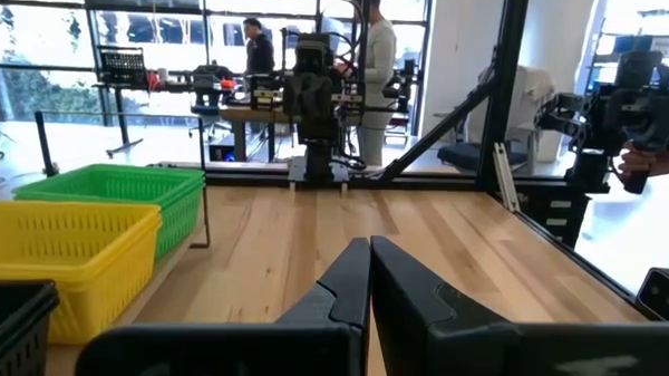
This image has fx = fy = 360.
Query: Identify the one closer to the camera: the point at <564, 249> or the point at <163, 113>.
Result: The point at <564, 249>.
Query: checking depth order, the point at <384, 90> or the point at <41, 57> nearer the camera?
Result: The point at <384, 90>.
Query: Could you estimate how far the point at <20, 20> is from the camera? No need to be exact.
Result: 373 centimeters.
